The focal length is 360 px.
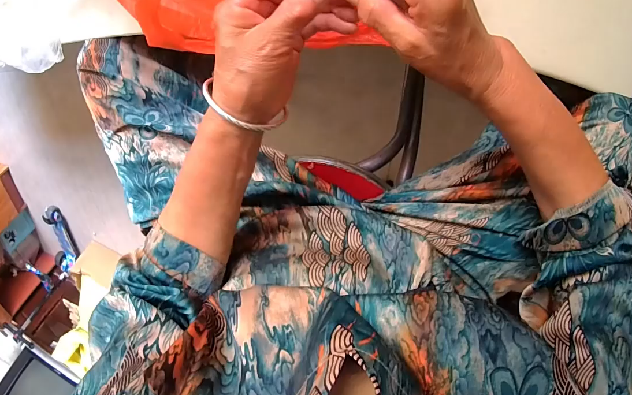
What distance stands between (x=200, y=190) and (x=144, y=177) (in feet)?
0.579

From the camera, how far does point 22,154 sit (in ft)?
4.703

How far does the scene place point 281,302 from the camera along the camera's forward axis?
239 mm

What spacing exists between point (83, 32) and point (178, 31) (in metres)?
0.184

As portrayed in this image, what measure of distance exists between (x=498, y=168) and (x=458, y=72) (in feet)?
0.530

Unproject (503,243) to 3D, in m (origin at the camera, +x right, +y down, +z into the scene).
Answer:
(0.189, 0.045, 0.318)

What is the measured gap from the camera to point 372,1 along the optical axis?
0.195m

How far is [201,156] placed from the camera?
24.9 cm

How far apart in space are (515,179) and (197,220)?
11.53 inches

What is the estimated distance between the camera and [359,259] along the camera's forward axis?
31.5 cm

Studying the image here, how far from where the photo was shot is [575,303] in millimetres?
190

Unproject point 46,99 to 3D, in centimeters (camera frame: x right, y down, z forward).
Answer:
(-106.0, -39.9, 107.6)

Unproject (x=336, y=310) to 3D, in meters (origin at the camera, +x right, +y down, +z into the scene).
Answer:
(0.014, 0.070, 0.213)

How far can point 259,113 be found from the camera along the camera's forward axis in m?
0.244

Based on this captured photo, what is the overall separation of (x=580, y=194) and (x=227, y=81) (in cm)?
26.6

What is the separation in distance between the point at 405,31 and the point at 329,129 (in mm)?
698

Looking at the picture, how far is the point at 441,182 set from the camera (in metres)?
0.365

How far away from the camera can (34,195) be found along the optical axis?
1.668 meters
